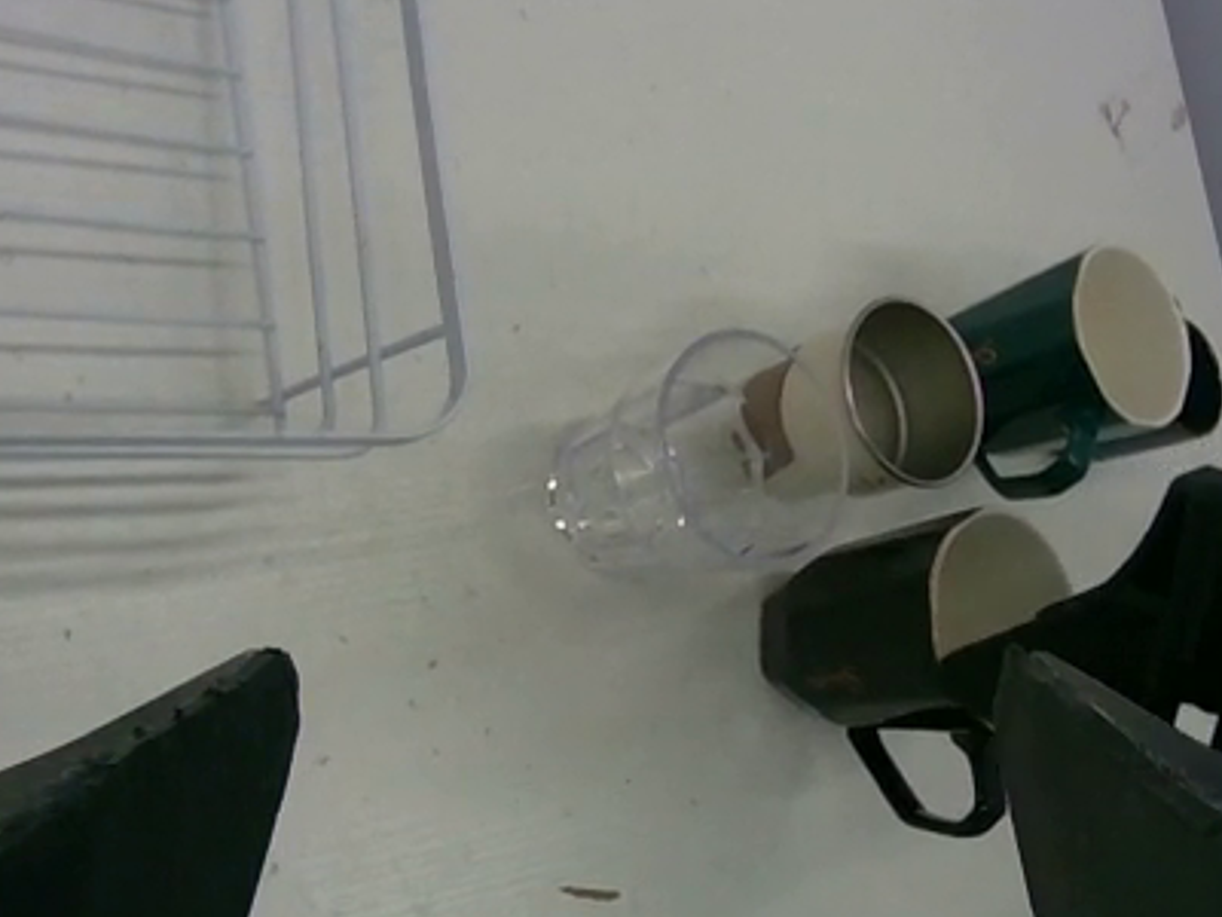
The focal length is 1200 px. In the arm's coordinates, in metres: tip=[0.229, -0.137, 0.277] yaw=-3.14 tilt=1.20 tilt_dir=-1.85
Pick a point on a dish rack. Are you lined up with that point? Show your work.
Dish rack: at (74, 181)
Going straight down, the gripper lands at: (143, 800)
Offset right in the image ~ -0.045 m
Offset up in the image ~ 0.190 m
Image right, in the arm's axes = (cos(yaw), sin(yaw)) = (cos(-3.14), sin(-3.14)) = (-1.000, -0.002)
Image up, in the arm's axes = (-sin(yaw), cos(yaw)) = (0.002, -1.000)
Move = offset right * image right + offset up * image up = -0.045 * (-1.000, -0.002) + 0.190 * (0.002, -1.000) = (0.045, -0.190) m
New position = tip + move = (0.229, -0.137) + (0.045, -0.190) = (0.274, -0.327) m
Length of the move = sqrt(0.045**2 + (-0.190)**2) = 0.195 m
Lined up (within 0.02 m)? 0.195 >= 0.02, so no
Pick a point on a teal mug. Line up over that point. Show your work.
Teal mug: at (1079, 349)
Going straight down, the gripper lands at: (143, 800)
Offset right in the image ~ 0.320 m
Offset up in the image ~ 0.190 m
Image right, in the arm's axes = (cos(yaw), sin(yaw)) = (cos(-3.14), sin(-3.14)) = (-1.000, -0.002)
Image up, in the arm's axes = (-sin(yaw), cos(yaw)) = (0.002, -1.000)
Move = offset right * image right + offset up * image up = 0.320 * (-1.000, -0.002) + 0.190 * (0.002, -1.000) = (-0.320, -0.191) m
New position = tip + move = (0.229, -0.137) + (-0.320, -0.191) = (-0.091, -0.328) m
Length of the move = sqrt((-0.320)**2 + (-0.191)**2) = 0.373 m
Lined up already (within 0.02 m)? 0.373 >= 0.02, so no
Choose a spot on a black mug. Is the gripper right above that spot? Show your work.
Black mug: at (887, 628)
Going straight down, the gripper lands at: (143, 800)
Offset right in the image ~ 0.233 m
Offset up in the image ~ 0.067 m
Image right, in the arm's axes = (cos(yaw), sin(yaw)) = (cos(-3.14), sin(-3.14)) = (-1.000, -0.002)
Image up, in the arm's axes = (-sin(yaw), cos(yaw)) = (0.002, -1.000)
Move = offset right * image right + offset up * image up = 0.233 * (-1.000, -0.002) + 0.067 * (0.002, -1.000) = (-0.233, -0.067) m
New position = tip + move = (0.229, -0.137) + (-0.233, -0.067) = (-0.004, -0.204) m
Length of the move = sqrt((-0.233)**2 + (-0.067)**2) = 0.242 m
Lined up (within 0.02 m)? 0.242 >= 0.02, so no
